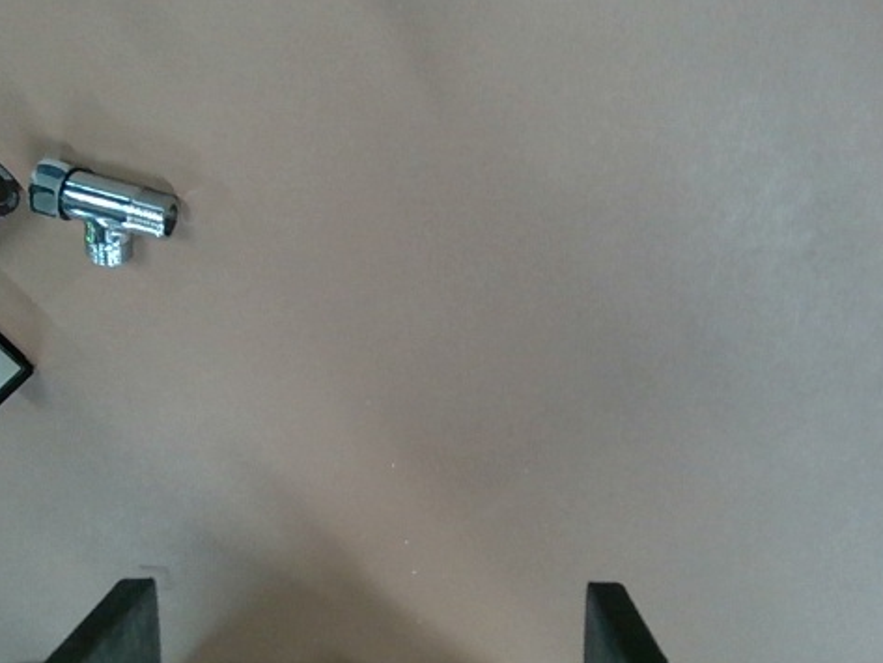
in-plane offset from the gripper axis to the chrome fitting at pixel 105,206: left 12.1 cm / up 10.9 cm
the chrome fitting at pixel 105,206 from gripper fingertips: 22.1 cm
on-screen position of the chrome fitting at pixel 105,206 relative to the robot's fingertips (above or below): above
